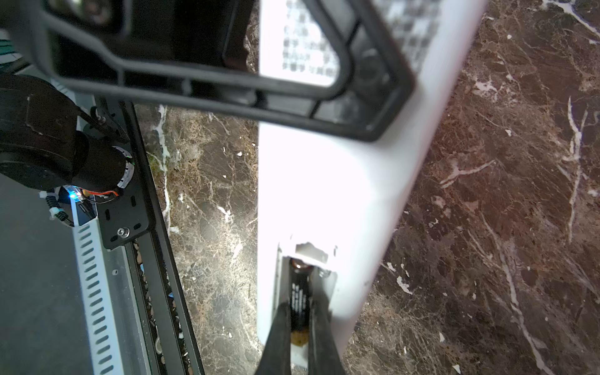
which nearer the remote at column 324, row 181 vs the battery at column 299, row 292: the remote
depth at pixel column 420, row 245: 24.5 cm
lens-to-pixel column 249, row 318 distance: 25.1 cm
closest to lens, pixel column 491, row 314 or pixel column 416, row 133: pixel column 416, row 133
pixel column 119, row 327 rearward offset from pixel column 546, row 241: 3.5 cm
